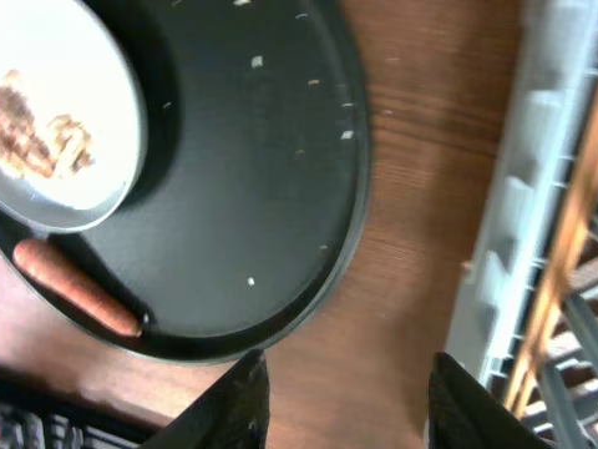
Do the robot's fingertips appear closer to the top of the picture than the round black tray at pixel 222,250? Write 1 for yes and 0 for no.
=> 0
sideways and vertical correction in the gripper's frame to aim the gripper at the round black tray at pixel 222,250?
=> 9.7 cm to the left and 8.3 cm down
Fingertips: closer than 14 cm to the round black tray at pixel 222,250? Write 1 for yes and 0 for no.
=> 0
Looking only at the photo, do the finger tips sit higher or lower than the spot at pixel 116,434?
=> higher
